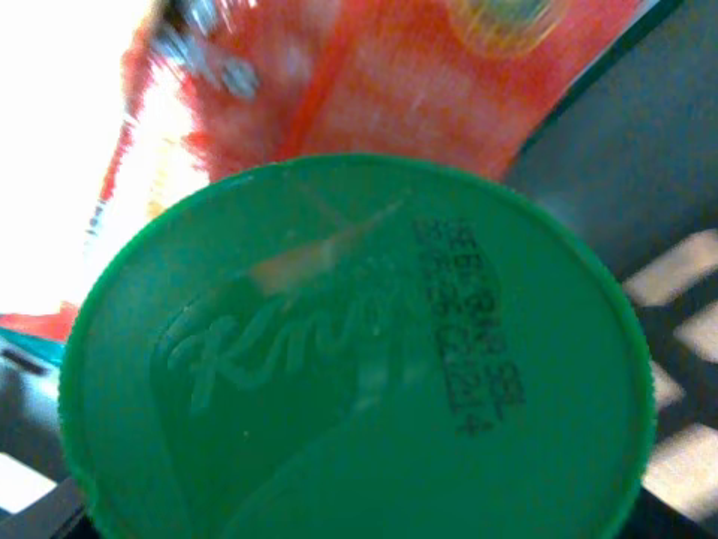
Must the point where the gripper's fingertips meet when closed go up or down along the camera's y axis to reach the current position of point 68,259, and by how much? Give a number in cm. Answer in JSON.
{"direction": "up", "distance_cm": 3.6}

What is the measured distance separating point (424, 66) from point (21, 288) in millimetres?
89

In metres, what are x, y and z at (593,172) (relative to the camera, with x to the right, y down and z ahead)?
(0.068, -0.028, 0.143)

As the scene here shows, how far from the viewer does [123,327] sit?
0.068m

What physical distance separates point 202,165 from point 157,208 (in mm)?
14

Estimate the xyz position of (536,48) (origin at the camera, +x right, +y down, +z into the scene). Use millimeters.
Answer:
(36, -45, 99)

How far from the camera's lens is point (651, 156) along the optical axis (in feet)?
0.468

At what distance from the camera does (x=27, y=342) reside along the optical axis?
0.480ft

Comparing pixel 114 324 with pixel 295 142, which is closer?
pixel 114 324

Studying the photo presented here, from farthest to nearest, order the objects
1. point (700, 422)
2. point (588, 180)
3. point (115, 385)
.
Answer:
point (588, 180) → point (700, 422) → point (115, 385)

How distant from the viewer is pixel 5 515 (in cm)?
14.3

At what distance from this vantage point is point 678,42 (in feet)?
0.430

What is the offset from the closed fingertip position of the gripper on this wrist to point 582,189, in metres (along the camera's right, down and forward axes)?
(0.071, -0.057, 0.050)

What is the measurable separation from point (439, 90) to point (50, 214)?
7.6 centimetres

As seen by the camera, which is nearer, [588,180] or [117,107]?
[117,107]

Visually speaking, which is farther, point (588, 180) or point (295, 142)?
point (588, 180)

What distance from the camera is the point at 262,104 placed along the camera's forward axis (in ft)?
0.291

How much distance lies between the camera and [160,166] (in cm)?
9.1

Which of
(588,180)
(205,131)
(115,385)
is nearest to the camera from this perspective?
(115,385)

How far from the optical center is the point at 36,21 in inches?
2.51

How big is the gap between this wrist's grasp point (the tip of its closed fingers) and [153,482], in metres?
0.042

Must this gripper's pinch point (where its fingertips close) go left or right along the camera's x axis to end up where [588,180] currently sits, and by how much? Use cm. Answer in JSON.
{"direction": "right", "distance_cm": 7.2}

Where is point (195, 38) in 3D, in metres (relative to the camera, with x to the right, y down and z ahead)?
(-0.028, -0.039, 0.080)

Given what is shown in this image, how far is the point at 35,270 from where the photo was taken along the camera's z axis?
0.293 feet

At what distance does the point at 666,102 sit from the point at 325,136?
0.336ft

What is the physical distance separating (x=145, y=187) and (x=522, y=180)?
10.4 centimetres
